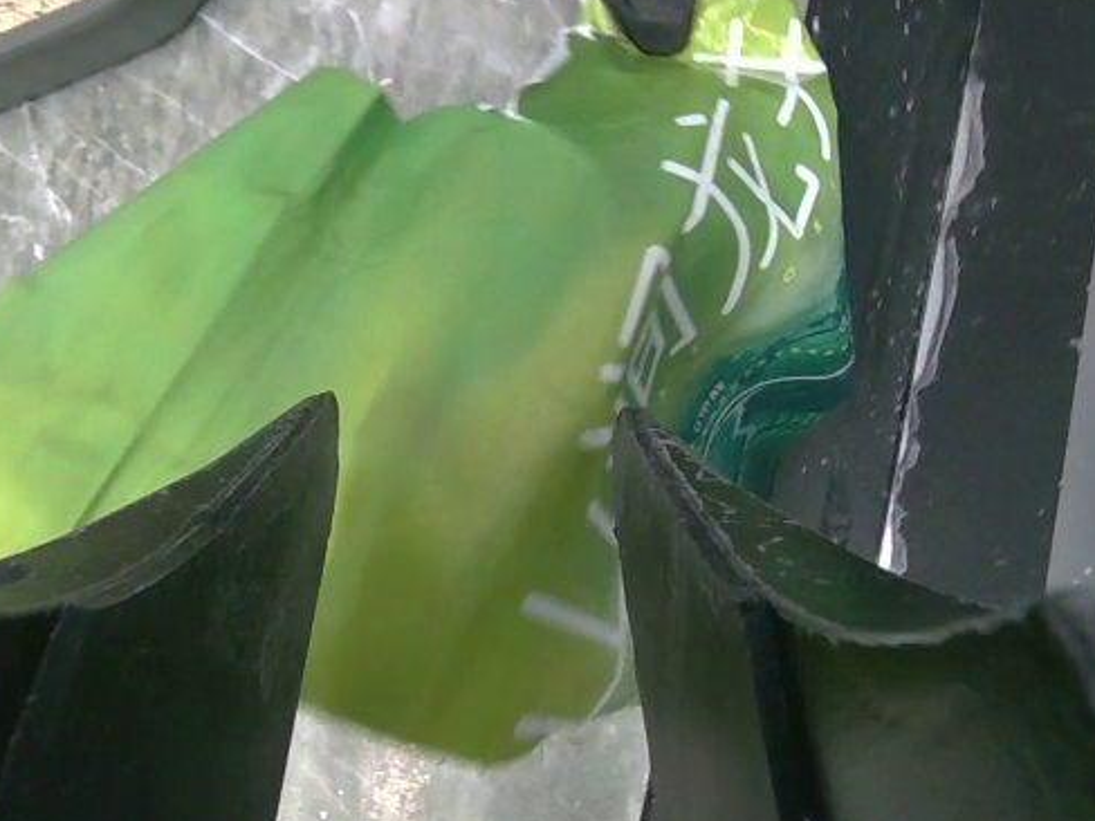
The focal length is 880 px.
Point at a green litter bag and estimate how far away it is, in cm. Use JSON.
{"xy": [497, 279], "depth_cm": 16.1}
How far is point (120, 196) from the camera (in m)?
0.395
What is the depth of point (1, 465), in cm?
14.9
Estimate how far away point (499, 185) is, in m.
0.169
